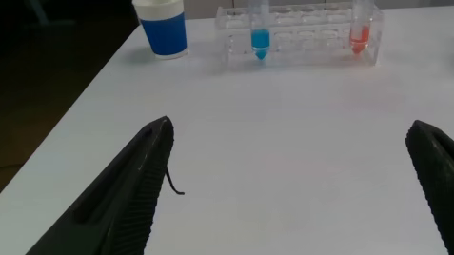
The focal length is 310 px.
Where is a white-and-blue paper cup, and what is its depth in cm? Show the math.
Pixel: (159, 6)
Edge pixels: (143, 27), (184, 23)
Span in the image = √((184 − 143)² + (27 − 23)²) = 41 px
Real span ≈ 6.3 cm
Distance = focal length × real span ÷ span in the image = 310 × 6.3 ÷ 41 = 47.6 cm
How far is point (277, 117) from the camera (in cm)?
37.7
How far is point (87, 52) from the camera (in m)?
2.367
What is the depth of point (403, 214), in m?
0.263
